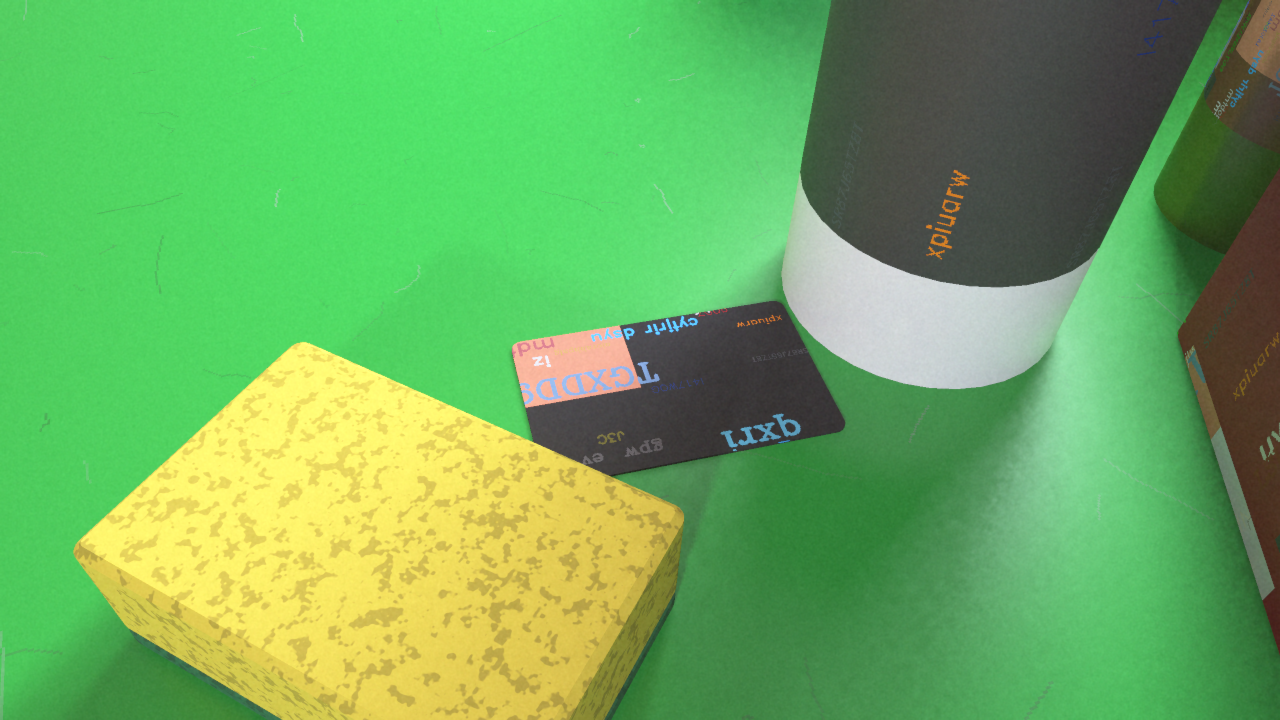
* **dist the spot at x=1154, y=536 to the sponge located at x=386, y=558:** 19 centimetres.
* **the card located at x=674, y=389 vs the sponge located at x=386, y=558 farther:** The card.
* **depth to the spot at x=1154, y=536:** 25 centimetres.
